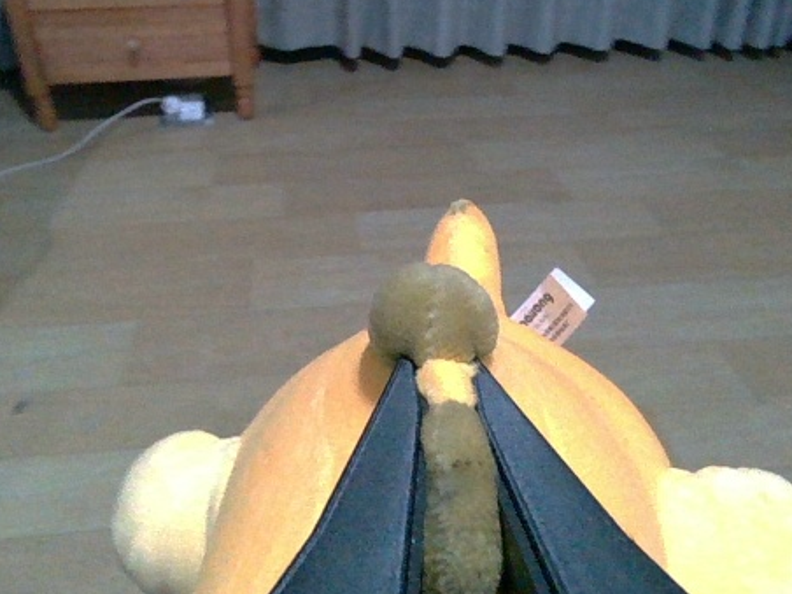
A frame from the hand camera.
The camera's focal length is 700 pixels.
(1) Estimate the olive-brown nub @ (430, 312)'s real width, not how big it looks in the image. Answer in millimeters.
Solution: Approximately 18 millimeters.
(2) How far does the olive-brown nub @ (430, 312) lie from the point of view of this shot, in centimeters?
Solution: Approximately 9.5 centimeters.
